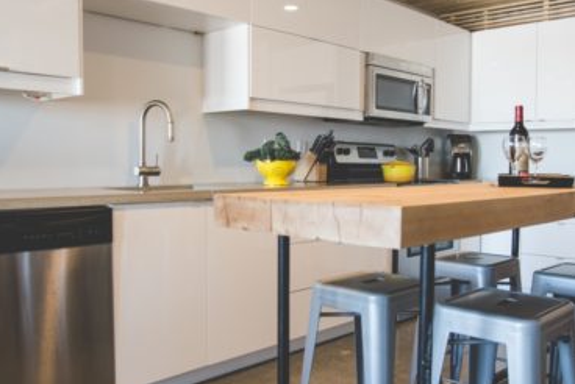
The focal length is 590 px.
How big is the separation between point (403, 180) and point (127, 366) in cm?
235

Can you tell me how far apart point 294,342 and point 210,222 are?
0.91m

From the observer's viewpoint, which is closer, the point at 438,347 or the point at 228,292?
the point at 438,347

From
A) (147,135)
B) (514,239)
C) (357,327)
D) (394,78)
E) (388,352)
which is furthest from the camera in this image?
(394,78)

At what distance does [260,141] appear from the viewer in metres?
3.69

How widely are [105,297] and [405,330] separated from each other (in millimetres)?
1986

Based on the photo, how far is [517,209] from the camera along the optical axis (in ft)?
4.72

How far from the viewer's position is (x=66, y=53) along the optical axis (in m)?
2.42

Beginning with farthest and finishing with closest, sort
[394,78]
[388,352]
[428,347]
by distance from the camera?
[394,78]
[388,352]
[428,347]

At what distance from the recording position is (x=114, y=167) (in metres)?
3.04

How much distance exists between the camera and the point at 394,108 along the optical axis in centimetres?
400

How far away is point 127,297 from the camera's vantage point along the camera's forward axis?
2.43 meters

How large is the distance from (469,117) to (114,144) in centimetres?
289

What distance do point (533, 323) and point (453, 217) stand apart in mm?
456

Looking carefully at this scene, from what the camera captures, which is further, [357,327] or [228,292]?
[228,292]

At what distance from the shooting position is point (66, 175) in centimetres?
287

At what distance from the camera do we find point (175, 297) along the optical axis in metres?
2.59

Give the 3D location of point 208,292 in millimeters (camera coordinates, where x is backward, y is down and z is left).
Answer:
(-2722, 459, 355)

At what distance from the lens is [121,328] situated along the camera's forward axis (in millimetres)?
2422

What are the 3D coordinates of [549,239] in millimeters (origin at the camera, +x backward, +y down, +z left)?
(-4137, 341, -1879)

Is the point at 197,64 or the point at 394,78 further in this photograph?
the point at 394,78

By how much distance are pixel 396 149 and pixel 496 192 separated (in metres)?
2.89

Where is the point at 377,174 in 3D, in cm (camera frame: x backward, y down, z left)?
(-421, -13, -64)
